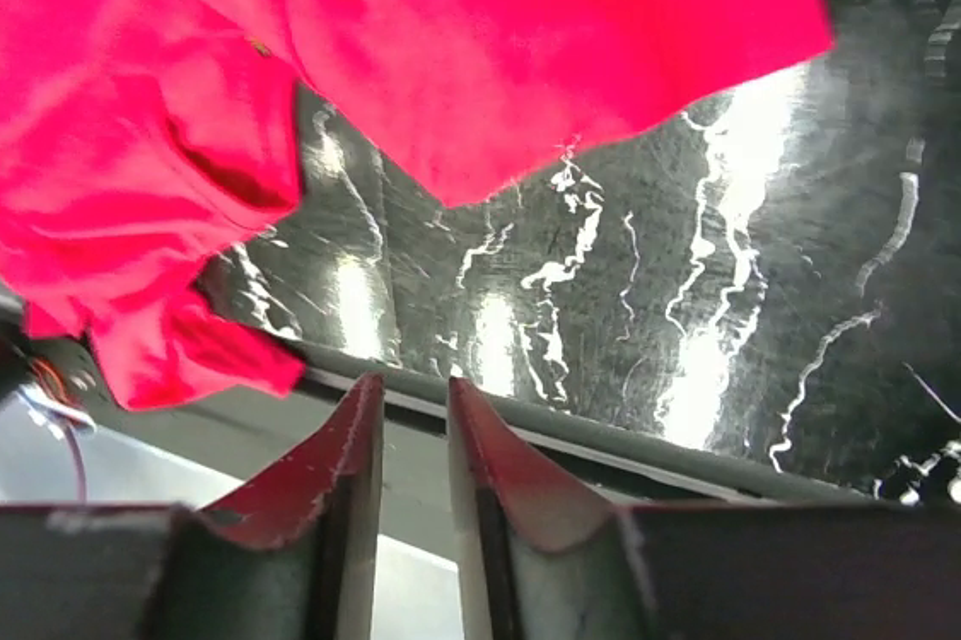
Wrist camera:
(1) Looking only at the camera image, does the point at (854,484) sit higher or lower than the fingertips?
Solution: lower
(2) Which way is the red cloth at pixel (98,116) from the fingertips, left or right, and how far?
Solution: left: 139 mm
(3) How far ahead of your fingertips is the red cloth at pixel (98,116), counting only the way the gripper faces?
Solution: roughly 169 mm
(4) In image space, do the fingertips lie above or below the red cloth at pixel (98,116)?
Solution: below
